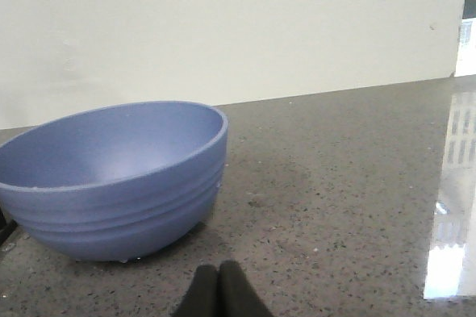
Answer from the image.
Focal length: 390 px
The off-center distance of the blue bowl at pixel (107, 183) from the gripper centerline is 5 centimeters left.
